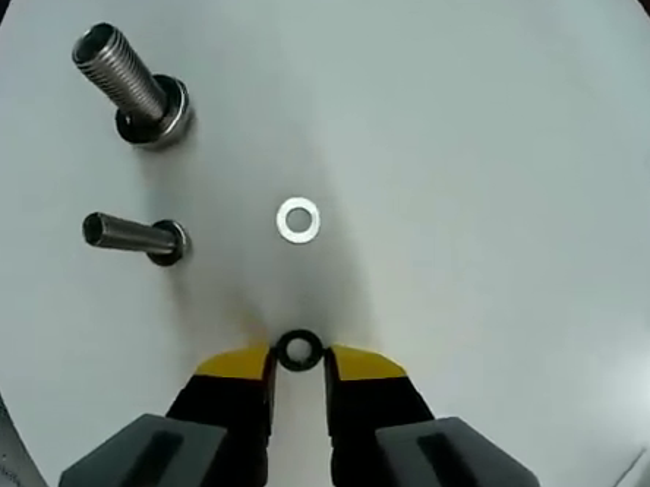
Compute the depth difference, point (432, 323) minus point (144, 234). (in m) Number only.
0.047

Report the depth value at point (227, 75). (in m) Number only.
0.132

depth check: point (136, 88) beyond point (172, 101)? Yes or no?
no

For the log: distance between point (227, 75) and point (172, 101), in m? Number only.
0.036

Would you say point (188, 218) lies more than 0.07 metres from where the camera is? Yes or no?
yes

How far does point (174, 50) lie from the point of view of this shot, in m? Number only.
0.131

